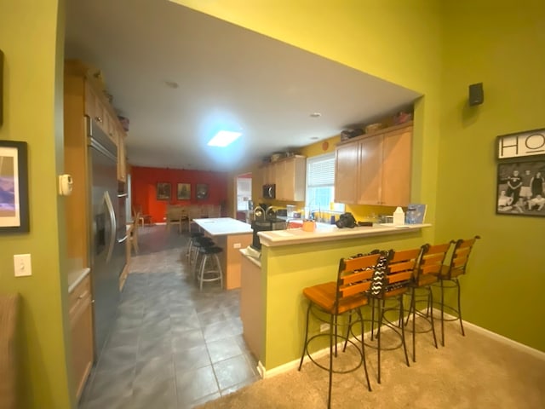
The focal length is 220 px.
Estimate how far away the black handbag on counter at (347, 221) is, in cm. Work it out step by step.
Endpoints: (335, 222), (356, 222)
True size ≈ 20.6 cm
Size in pixels = 356 − 335 = 21 px
Distance = focal length × true size / size in pixels = 220 × 20.6 / 21 = 215.8 cm
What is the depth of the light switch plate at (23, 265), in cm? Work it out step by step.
Endpoints: (22, 253), (22, 277)
True size ≈ 11.2 cm
Size in pixels = 277 − 253 = 24 px
Distance = focal length × true size / size in pixels = 220 × 11.2 / 24 = 102.7 cm
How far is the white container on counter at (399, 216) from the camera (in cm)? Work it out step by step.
Endpoints: (398, 206), (398, 225)
True size ≈ 21.4 cm
Size in pixels = 225 − 206 = 19 px
Distance = focal length × true size / size in pixels = 220 × 21.4 / 19 = 247.8 cm
